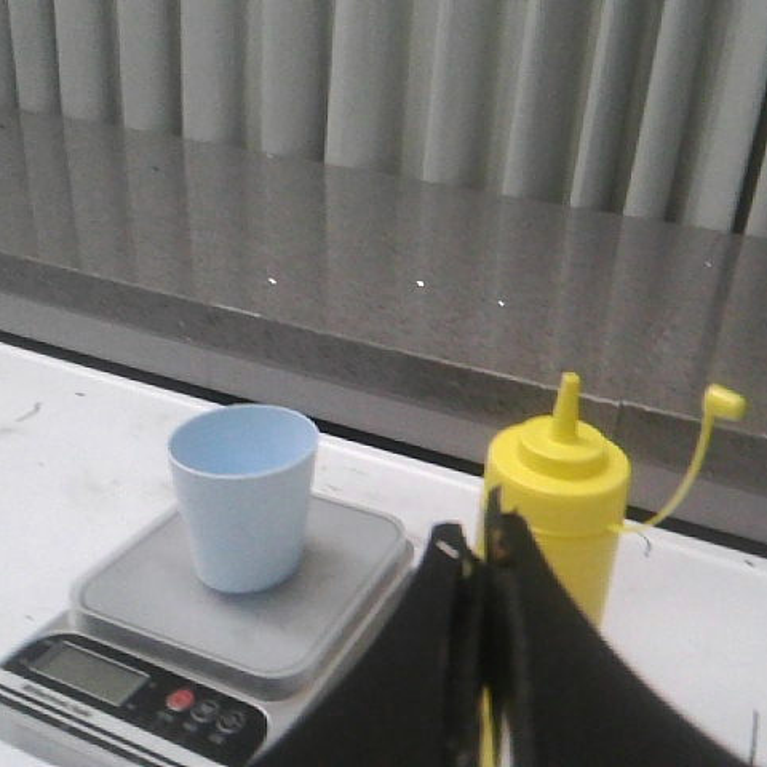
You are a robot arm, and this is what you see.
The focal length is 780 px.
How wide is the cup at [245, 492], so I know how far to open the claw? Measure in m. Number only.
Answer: 0.064
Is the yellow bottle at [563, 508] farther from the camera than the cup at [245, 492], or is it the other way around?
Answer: cup
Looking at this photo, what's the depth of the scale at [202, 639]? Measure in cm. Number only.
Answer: 39.5
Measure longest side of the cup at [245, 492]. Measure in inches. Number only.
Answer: 4.0
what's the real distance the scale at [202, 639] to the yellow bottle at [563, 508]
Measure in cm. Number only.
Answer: 20.5
